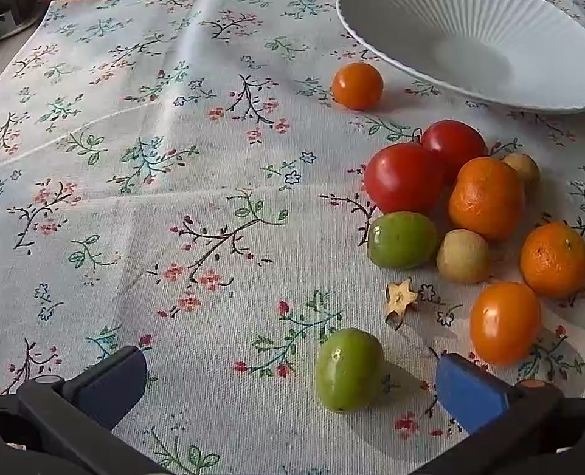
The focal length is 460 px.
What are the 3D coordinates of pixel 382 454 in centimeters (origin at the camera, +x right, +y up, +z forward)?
(3.6, -8.6, 16.3)

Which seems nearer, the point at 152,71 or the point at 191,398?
the point at 191,398

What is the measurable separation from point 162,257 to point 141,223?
0.085 feet

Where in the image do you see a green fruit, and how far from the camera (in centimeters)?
(401, 240), 19.8 centimeters

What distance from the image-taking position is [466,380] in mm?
112

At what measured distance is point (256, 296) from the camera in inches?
8.20

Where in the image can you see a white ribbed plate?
(475, 35)

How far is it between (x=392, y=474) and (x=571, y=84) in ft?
0.90

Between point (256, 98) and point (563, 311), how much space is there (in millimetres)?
219

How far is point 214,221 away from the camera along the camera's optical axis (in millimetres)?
235

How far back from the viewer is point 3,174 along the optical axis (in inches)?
10.51

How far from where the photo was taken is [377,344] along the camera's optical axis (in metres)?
0.17

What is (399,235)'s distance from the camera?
19.8 centimetres

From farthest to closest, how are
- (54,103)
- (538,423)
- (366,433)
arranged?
(54,103), (366,433), (538,423)

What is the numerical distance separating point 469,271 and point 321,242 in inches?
2.88

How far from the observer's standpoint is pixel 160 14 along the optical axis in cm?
37.4

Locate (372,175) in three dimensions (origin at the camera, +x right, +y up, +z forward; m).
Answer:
(0.039, 0.030, 0.216)

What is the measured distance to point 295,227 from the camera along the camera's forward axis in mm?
229

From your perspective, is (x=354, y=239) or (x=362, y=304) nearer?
(x=362, y=304)
